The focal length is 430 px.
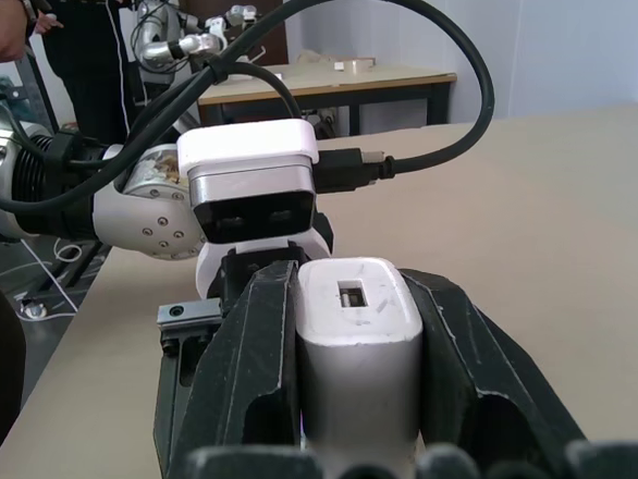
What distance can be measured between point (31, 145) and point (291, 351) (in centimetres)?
24.2

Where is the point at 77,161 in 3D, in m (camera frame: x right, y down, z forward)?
(-0.132, -0.043, 0.231)

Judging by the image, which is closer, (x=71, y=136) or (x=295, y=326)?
(x=295, y=326)

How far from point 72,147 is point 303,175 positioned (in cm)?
16.2

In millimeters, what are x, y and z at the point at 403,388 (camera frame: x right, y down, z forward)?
(14, 25, 73)

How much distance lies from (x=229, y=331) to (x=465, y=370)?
0.117 feet

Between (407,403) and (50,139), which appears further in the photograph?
(50,139)

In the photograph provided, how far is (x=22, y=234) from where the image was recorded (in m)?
0.258

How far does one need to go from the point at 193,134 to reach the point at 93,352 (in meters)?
0.196

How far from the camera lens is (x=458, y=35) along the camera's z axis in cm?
19.2

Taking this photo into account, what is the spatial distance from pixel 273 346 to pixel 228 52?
0.135 metres

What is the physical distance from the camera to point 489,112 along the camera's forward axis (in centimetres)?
19.2

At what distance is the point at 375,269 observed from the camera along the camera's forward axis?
0.295ft

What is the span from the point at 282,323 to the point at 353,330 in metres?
0.012

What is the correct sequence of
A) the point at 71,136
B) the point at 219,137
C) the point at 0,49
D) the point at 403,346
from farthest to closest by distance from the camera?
the point at 0,49
the point at 71,136
the point at 219,137
the point at 403,346

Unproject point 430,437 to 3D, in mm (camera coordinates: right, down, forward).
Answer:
(19, 34, 74)

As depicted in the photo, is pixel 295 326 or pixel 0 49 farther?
pixel 0 49

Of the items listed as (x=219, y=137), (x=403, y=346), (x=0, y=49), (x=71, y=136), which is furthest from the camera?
(x=0, y=49)

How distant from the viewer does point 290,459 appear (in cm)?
4.9

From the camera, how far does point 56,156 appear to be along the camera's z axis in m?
0.226

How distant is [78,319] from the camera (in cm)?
30.1

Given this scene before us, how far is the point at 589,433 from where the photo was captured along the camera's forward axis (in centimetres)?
19.7

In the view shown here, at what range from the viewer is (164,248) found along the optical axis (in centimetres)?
25.9
